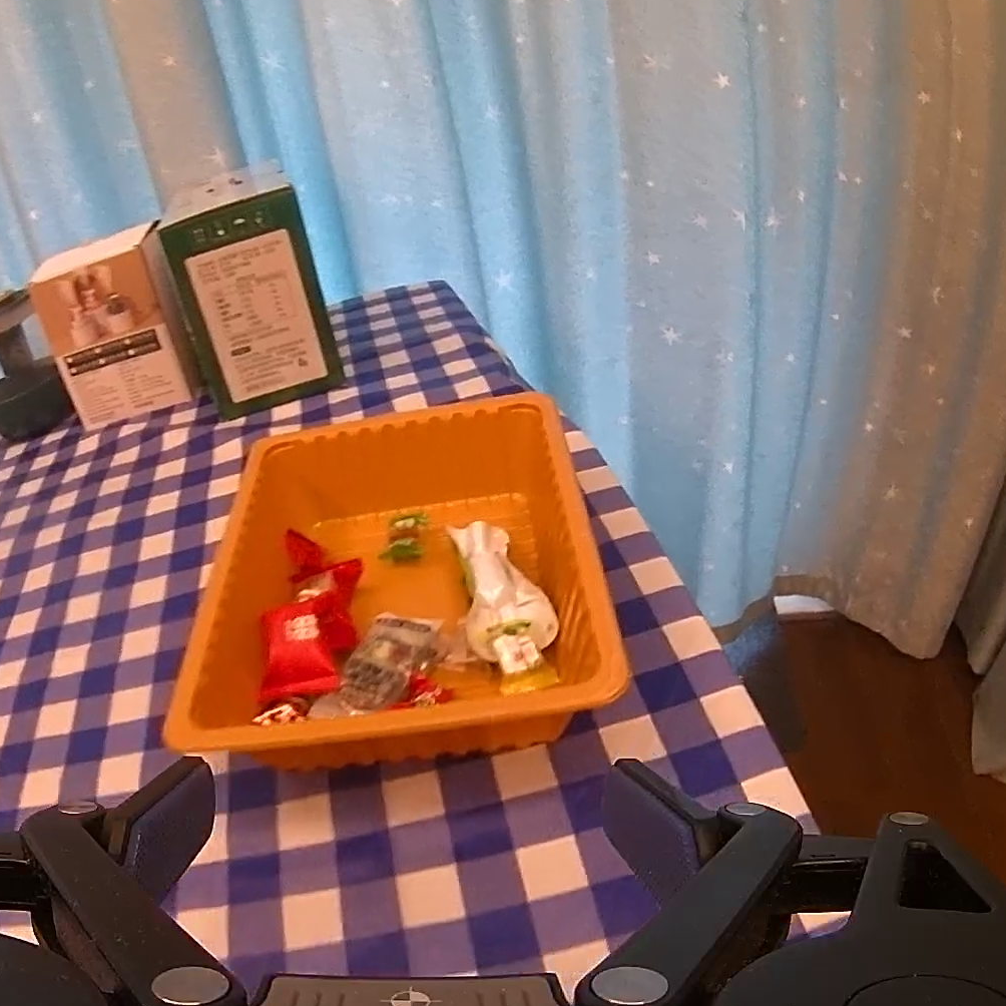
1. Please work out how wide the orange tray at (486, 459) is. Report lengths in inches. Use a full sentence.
The span of the orange tray at (486, 459) from edge to edge is 8.5 in.
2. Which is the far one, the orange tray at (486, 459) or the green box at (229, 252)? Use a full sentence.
In this photo, of the orange tray at (486, 459) and the green box at (229, 252), the more distant one is the green box.
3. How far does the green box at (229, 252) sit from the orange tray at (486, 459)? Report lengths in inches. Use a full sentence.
Taking depth into account, the orange tray at (486, 459) and the green box at (229, 252) are 12.0 in apart.
